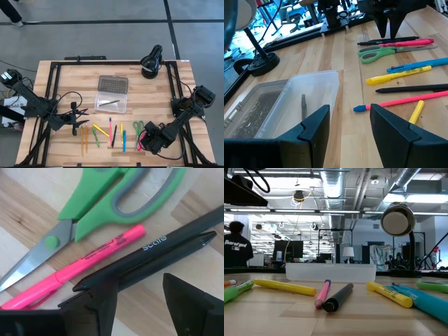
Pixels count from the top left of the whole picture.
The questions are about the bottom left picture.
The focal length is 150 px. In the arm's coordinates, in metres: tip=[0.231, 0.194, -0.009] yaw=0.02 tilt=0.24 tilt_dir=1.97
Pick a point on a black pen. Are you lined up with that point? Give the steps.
Black pen: at (163, 248)
Going straight down, the gripper lands at: (141, 277)
Offset right in the picture: about 0.015 m
Offset up in the picture: about 0.022 m
Picture right, in the arm's axes = (cos(yaw), sin(yaw)) = (cos(0.02), sin(0.02)) = (1.000, 0.020)
Picture up, in the arm's axes = (-sin(yaw), cos(yaw)) = (-0.020, 1.000)
Move = offset right * picture right + offset up * picture up = 0.015 * (1.000, 0.020) + 0.022 * (-0.020, 1.000) = (0.015, 0.022) m
Target = tip + move = (0.231, 0.194) + (0.015, 0.022) = (0.246, 0.216) m
Length of the move = sqrt(0.015^2 + 0.022^2) = 0.027 m
Lined up (within 0.02 m)? 0.027 >= 0.02, so no
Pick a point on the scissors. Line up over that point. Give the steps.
Scissors: at (116, 200)
Going straight down, the gripper lands at: (141, 277)
Offset right in the picture: about -0.018 m
Offset up in the picture: about 0.055 m
Picture right, in the arm's axes = (cos(yaw), sin(yaw)) = (cos(0.02), sin(0.02)) = (1.000, 0.020)
Picture up, in the arm's axes = (-sin(yaw), cos(yaw)) = (-0.020, 1.000)
Move = offset right * picture right + offset up * picture up = -0.018 * (1.000, 0.020) + 0.055 * (-0.020, 1.000) = (-0.019, 0.055) m
Target = tip + move = (0.231, 0.194) + (-0.019, 0.055) = (0.212, 0.249) m
Length of the move = sqrt((-0.019)^2 + 0.055^2) = 0.058 m
Lined up to begin with (within 0.02 m)? 0.058 >= 0.02, so no
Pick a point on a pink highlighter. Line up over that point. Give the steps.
Pink highlighter: at (81, 264)
Going straight down, the gripper lands at: (141, 277)
Offset right in the picture: about -0.044 m
Offset up in the picture: about 0.009 m
Picture right, in the arm's axes = (cos(yaw), sin(yaw)) = (cos(0.02), sin(0.02)) = (1.000, 0.020)
Picture up, in the arm's axes = (-sin(yaw), cos(yaw)) = (-0.020, 1.000)
Move = offset right * picture right + offset up * picture up = -0.044 * (1.000, 0.020) + 0.009 * (-0.020, 1.000) = (-0.044, 0.008) m
Target = tip + move = (0.231, 0.194) + (-0.044, 0.008) = (0.187, 0.202) m
Length of the move = sqrt((-0.044)^2 + 0.008^2) = 0.045 m
Lined up to begin with (within 0.02 m)? 0.045 >= 0.02, so no
